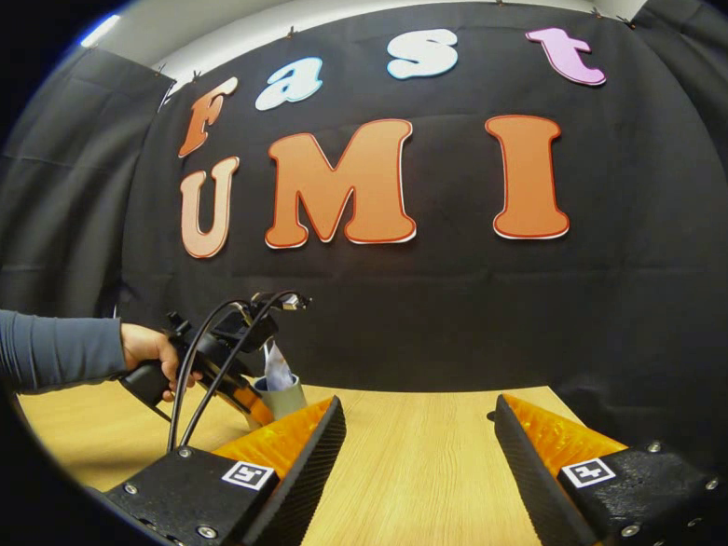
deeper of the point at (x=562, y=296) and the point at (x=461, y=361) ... the point at (x=461, y=361)
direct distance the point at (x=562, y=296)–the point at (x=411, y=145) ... 463 mm
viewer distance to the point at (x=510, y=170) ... 493 mm
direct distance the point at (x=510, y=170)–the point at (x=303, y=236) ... 467 mm
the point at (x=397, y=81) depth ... 572 mm
